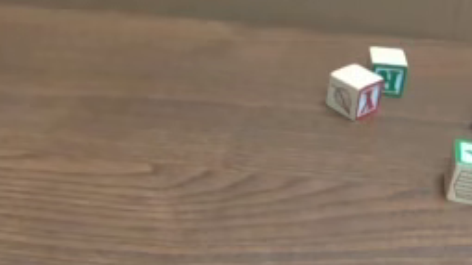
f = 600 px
How wide is the white acorn cube at [354, 84], for grasping purposes?
=> 4.2 cm
How far away does the white acorn cube at [354, 84] sit from the point where this was shot?
=> 46.0 cm
